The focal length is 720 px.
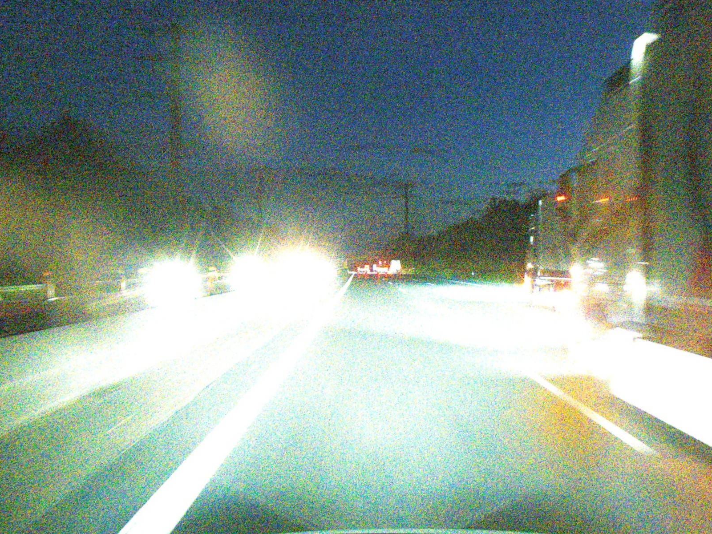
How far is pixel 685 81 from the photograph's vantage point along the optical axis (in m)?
6.62

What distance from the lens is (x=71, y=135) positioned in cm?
7100

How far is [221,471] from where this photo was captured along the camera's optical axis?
5345mm

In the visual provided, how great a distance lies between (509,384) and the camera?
9.29 meters

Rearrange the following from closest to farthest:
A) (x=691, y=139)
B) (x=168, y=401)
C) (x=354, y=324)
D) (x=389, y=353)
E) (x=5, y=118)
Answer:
(x=691, y=139), (x=168, y=401), (x=389, y=353), (x=354, y=324), (x=5, y=118)

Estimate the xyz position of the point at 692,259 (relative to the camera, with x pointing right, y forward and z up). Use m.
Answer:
(2.88, 6.06, 0.06)

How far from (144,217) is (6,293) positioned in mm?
37172

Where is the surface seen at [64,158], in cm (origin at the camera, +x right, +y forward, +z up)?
(-2795, 6992, 991)

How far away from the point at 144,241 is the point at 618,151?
251 ft

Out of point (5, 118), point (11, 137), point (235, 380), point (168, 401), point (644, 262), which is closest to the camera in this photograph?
point (644, 262)

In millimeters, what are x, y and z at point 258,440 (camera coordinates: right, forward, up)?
(-833, 6202, -1416)

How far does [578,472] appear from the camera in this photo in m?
5.39

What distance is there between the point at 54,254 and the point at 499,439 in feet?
190

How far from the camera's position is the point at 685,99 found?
623 centimetres

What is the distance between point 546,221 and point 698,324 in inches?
794

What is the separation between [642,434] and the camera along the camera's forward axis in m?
6.52

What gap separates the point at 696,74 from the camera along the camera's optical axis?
6479mm

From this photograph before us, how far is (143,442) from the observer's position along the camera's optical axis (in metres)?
6.18

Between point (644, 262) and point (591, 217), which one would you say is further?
point (591, 217)

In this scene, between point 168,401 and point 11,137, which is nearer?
point 168,401

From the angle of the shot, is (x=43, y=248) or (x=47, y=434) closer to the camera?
(x=47, y=434)

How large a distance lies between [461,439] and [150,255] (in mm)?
77492

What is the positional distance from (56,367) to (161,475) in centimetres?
344
